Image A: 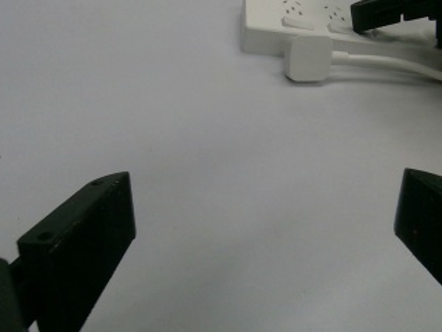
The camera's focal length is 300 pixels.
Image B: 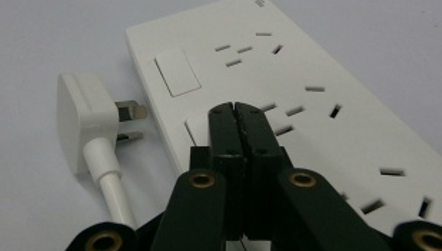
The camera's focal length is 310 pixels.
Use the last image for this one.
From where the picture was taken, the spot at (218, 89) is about 135 mm away.
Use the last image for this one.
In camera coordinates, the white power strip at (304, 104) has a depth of 128 mm.
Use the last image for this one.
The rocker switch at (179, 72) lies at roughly 141 mm from the camera.
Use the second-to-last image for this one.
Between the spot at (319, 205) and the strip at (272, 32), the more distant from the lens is the strip at (272, 32).
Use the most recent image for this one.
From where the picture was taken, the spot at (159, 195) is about 132 mm away.
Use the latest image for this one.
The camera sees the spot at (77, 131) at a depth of 116 mm.
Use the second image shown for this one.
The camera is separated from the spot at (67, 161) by 143 mm.
